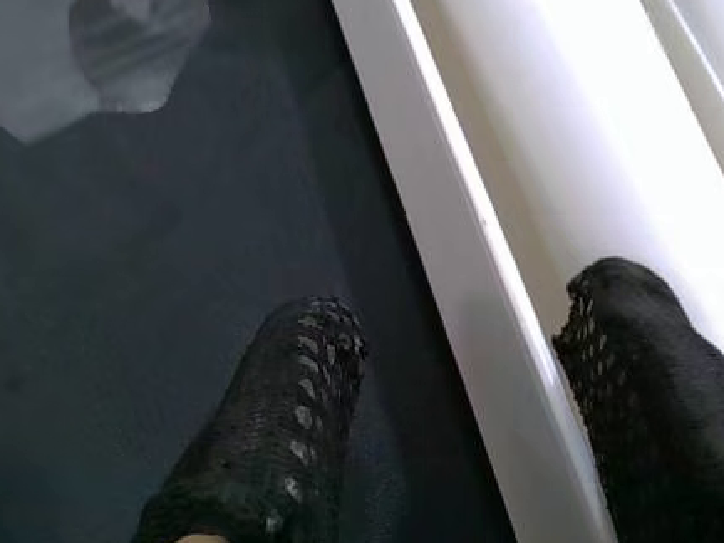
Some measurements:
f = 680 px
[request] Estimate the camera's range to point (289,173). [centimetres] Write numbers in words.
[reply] fifteen centimetres
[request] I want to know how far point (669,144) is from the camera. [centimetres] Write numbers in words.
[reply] twelve centimetres
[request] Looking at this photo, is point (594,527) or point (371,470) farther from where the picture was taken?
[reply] point (371,470)
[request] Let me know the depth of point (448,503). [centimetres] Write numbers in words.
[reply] twelve centimetres
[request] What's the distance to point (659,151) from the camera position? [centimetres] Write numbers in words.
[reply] twelve centimetres
